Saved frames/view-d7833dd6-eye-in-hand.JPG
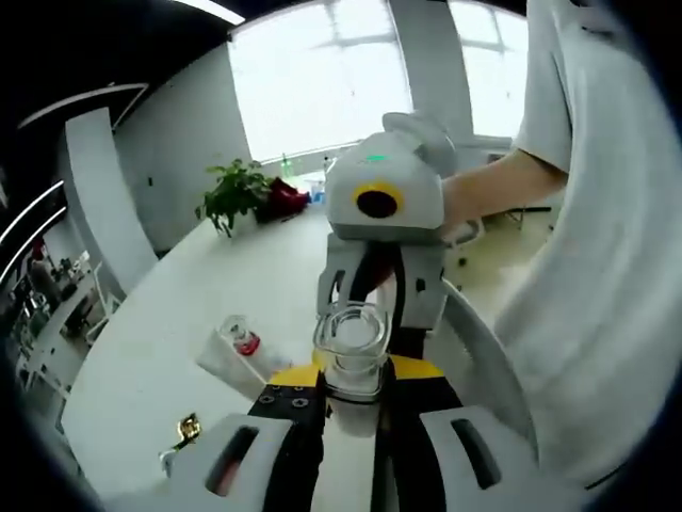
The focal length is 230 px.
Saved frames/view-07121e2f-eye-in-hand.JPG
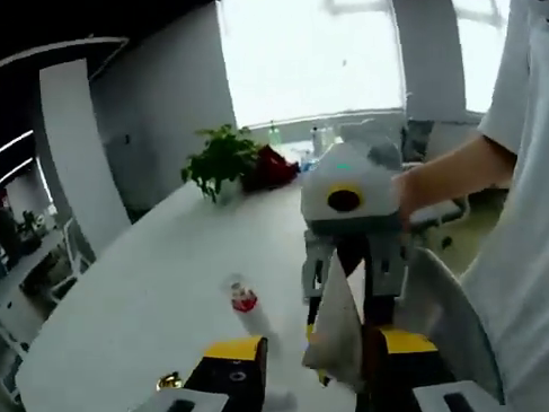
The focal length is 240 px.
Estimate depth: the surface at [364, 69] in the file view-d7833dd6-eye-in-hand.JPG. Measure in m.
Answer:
1.68m.
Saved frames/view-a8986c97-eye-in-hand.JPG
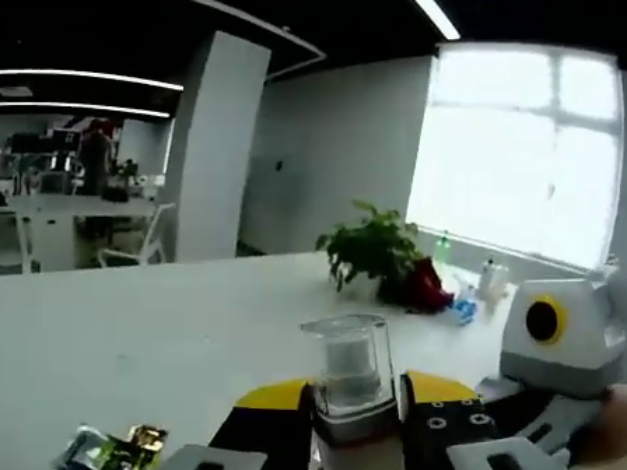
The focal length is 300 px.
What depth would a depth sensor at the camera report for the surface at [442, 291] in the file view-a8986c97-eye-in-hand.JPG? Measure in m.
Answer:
1.01m.
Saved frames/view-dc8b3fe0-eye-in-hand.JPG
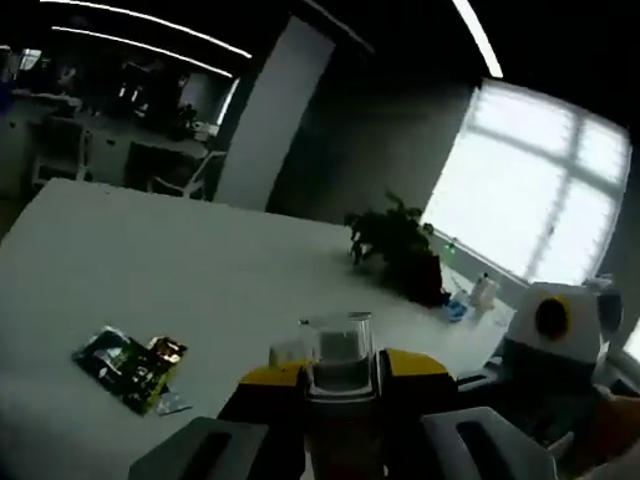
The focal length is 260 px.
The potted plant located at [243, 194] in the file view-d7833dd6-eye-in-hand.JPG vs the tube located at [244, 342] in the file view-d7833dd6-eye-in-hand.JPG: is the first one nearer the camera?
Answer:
No.
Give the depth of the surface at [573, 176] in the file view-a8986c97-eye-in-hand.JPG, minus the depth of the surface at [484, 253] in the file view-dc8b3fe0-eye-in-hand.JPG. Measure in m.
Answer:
-0.51m.
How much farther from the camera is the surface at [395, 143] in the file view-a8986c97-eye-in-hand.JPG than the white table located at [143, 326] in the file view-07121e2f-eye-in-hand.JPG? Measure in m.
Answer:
2.09m.
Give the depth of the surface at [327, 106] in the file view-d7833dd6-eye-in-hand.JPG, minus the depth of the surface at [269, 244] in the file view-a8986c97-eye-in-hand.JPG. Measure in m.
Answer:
-1.82m.
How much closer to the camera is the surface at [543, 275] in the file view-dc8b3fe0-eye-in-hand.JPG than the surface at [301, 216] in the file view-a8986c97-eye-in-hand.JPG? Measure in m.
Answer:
1.73m.
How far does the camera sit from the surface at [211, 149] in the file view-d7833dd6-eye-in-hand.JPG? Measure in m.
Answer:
2.10m.
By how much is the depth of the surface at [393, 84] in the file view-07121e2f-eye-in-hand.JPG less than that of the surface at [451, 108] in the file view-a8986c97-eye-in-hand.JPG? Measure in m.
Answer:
0.34m.
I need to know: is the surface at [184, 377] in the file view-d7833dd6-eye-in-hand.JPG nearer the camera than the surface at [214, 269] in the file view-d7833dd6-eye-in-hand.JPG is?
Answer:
Yes.
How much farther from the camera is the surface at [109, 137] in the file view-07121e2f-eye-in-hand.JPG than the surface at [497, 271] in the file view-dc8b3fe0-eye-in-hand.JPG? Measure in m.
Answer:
1.00m.
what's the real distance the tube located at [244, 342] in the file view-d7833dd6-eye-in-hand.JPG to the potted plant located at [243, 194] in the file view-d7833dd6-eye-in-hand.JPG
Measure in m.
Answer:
0.74m.
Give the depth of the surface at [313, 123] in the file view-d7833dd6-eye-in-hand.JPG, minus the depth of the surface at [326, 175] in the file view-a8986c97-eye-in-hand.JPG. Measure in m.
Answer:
-1.09m.
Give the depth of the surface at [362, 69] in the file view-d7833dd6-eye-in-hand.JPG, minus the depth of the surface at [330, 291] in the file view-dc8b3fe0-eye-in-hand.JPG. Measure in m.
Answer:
0.84m.
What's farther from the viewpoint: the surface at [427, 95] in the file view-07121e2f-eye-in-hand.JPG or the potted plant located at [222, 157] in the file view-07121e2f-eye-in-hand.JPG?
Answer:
The surface at [427, 95] in the file view-07121e2f-eye-in-hand.JPG.
